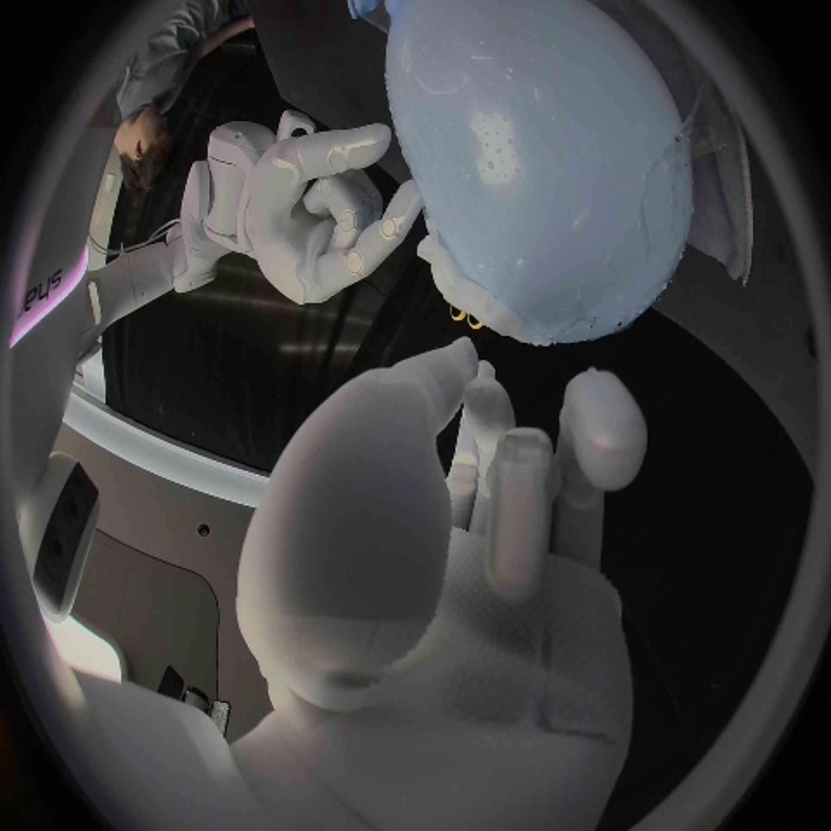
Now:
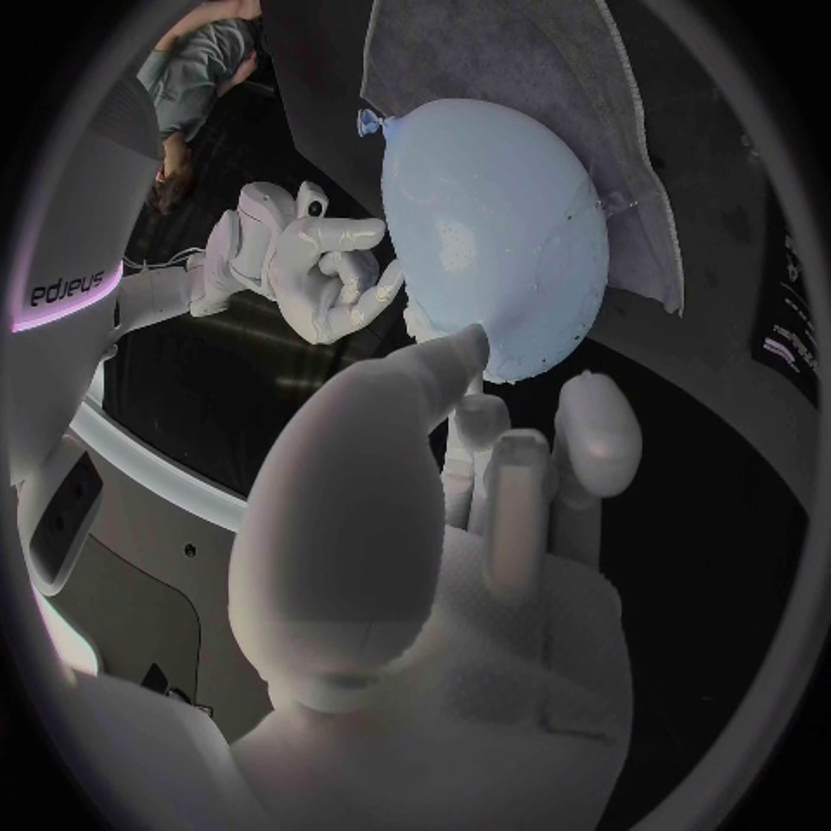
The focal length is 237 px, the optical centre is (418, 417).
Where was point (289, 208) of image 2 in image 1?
[268, 143]
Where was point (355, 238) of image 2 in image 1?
[348, 151]
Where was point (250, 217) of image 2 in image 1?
[220, 162]
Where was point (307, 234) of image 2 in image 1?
[283, 159]
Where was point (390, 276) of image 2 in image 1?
[401, 204]
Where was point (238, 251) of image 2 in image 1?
[210, 207]
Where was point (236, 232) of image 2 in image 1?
[206, 185]
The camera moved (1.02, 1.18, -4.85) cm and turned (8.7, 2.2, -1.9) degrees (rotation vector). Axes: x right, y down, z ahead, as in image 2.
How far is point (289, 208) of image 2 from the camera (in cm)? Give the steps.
Match in image 1: (268, 143)
Lens distortion: too large to triangulate
Depth ≈ 20.2 cm
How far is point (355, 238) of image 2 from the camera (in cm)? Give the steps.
Match in image 1: (348, 151)
Lens distortion: too large to triangulate
Depth ≈ 15.8 cm
